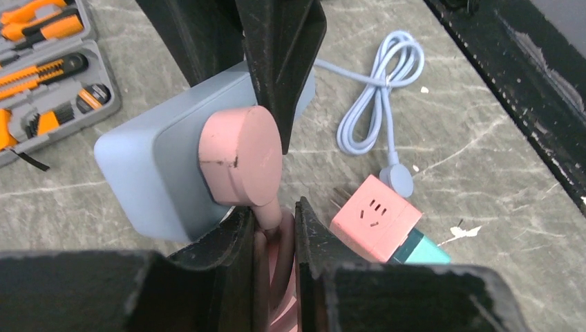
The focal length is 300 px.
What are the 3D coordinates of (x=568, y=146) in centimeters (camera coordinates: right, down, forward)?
(31.4, -2.5, 33.6)

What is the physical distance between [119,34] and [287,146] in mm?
421

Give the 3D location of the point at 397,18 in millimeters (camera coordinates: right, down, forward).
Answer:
(147, -209, 414)

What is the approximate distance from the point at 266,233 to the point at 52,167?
1.257ft

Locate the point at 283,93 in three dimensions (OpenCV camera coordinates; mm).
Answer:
(-4, -37, 149)

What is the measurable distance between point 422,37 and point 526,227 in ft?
0.867

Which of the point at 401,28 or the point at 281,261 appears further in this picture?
the point at 401,28

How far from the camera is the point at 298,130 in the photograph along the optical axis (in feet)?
1.204

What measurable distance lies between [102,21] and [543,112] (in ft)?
2.026

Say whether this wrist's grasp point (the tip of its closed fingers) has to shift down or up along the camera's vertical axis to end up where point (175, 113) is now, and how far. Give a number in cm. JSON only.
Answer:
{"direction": "up", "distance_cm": 3.5}

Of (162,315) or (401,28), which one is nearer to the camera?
(162,315)

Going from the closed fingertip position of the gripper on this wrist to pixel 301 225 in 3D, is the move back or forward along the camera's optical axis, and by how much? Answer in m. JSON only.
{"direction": "back", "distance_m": 0.045}

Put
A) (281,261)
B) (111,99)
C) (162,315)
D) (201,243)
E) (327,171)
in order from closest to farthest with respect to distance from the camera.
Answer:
(162,315)
(201,243)
(281,261)
(327,171)
(111,99)

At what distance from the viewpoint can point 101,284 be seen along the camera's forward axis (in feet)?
0.106

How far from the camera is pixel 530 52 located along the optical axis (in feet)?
1.233

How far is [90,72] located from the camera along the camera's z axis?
410 millimetres

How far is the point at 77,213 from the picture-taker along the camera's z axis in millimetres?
350

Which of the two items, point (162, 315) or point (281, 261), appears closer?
point (162, 315)

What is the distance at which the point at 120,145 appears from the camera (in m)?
0.088

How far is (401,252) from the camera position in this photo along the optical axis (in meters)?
0.272

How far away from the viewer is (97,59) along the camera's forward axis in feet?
1.359

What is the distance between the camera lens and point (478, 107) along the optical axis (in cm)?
36.1

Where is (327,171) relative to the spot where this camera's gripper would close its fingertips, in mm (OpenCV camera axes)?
(47, -13, 198)

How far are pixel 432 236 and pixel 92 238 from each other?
37.8 centimetres

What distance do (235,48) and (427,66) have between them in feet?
0.998

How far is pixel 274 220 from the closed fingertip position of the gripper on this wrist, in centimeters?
2.7

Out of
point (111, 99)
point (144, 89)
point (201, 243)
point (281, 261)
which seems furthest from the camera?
point (144, 89)
